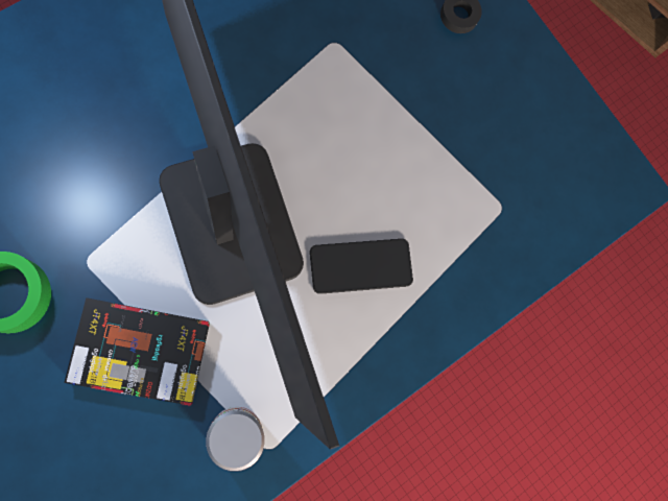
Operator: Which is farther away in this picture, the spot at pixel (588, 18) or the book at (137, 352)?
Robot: spot at pixel (588, 18)
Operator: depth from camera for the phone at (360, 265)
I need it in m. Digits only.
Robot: 1.01
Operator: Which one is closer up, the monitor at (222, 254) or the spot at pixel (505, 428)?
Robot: monitor at (222, 254)
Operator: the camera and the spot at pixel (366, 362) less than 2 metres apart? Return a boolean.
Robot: true
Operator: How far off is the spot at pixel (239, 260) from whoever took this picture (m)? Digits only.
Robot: 0.98
